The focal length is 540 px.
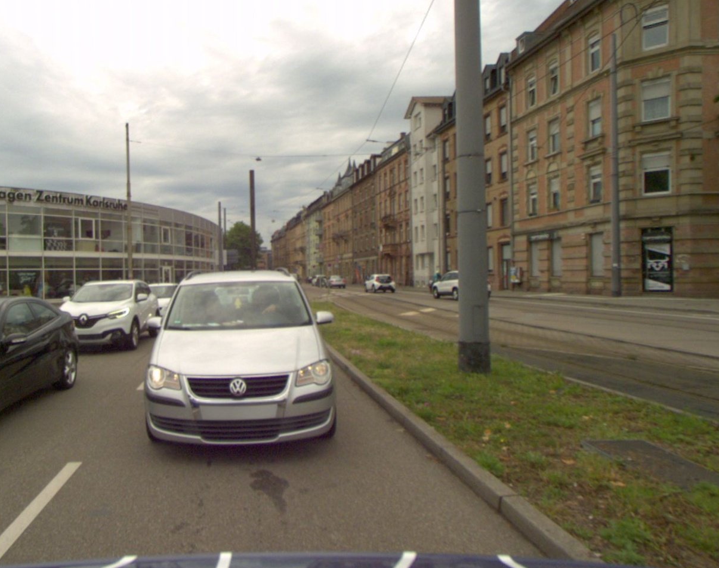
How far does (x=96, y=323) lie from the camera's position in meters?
10.3

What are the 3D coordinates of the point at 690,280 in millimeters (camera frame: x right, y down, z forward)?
(14477, -190, 29801)

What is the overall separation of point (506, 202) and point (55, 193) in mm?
31286

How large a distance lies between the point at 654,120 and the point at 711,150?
2.70 m

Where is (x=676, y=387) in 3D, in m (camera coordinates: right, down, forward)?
(4.13, 1.43, 8.85)

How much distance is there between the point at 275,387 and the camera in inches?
174

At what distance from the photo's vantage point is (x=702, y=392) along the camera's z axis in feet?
27.9

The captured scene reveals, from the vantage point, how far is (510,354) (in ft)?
39.1

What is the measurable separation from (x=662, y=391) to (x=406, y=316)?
41.5 feet

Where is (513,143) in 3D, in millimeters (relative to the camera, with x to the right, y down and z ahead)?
(9670, -9592, 40922)

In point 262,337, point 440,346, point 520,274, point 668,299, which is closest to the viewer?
point 262,337

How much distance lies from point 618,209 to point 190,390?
96.8ft

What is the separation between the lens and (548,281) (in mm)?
37580

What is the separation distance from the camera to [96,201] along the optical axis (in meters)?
33.6

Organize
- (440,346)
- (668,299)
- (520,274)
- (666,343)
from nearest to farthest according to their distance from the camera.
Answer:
1. (440,346)
2. (666,343)
3. (668,299)
4. (520,274)

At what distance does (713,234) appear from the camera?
29.9m

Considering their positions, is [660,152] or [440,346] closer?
[440,346]

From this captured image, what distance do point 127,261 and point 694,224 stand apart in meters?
33.2

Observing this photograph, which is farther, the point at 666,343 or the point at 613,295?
the point at 613,295

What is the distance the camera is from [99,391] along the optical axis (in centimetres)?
760

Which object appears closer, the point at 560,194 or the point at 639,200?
the point at 639,200

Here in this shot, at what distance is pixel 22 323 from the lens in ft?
19.9

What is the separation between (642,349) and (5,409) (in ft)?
39.1
